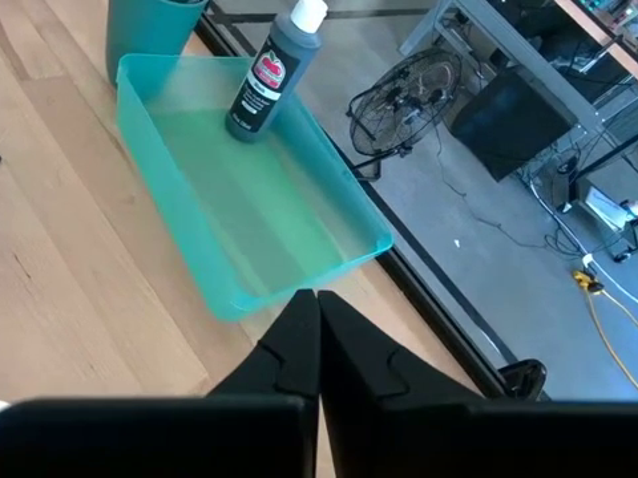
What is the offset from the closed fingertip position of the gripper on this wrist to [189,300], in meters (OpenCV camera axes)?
(-0.108, 0.034, 0.241)

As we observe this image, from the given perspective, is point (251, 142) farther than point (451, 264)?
No

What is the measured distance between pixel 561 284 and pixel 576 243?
482mm

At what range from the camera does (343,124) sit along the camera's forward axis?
7.109ft

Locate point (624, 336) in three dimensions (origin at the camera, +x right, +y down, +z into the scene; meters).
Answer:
(1.648, 0.531, 2.503)

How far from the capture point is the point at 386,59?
2846 mm

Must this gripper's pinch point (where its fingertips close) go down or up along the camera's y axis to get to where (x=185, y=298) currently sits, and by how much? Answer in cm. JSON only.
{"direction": "down", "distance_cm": 3.1}

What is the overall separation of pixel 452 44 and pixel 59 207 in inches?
124.91

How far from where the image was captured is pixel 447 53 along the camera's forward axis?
1.895m

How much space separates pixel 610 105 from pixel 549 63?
423mm

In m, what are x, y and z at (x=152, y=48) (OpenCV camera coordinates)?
(-0.153, -0.175, 0.380)

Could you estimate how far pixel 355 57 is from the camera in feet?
8.647

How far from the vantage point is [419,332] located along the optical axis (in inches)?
18.65

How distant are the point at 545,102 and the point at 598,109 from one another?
35.8 cm

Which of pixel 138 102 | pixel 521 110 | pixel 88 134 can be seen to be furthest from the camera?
pixel 521 110

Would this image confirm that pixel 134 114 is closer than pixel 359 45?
Yes

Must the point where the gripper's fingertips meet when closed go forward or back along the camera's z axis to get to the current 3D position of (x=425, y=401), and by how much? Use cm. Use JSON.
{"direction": "back", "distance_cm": 5.1}

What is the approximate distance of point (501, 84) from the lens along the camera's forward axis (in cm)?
254.0

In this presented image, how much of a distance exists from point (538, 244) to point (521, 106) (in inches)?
30.84

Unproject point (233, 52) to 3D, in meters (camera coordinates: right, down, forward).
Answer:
(-0.110, -0.237, 0.536)

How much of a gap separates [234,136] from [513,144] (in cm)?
248.7

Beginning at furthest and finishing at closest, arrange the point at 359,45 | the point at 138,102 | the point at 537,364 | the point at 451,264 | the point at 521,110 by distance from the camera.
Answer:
the point at 359,45 → the point at 521,110 → the point at 451,264 → the point at 537,364 → the point at 138,102

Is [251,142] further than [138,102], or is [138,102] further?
[251,142]

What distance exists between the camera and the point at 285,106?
1.592 feet

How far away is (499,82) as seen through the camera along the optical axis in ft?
8.364

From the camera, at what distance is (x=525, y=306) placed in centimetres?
216.1

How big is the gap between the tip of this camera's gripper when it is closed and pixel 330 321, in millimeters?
24
